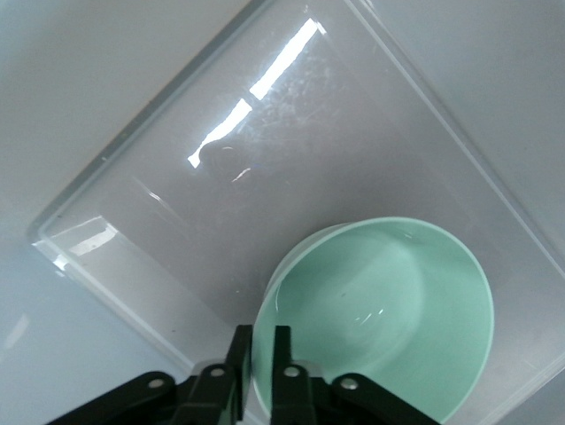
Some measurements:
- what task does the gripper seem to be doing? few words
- grasping the green bowl or cup by its rim, or releasing it
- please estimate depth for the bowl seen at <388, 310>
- About 204mm
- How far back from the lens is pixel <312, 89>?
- About 185mm
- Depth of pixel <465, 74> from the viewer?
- About 190mm
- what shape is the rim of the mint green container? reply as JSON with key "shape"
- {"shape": "round"}
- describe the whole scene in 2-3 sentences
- A black gripper reaches in from the bottom edge, with its fingertips at the left rim of a mint green bowl or cup. The green piece looks empty and sits in a clear plastic bin with bright light reflections on it. The surface around the bin is plain and pale.
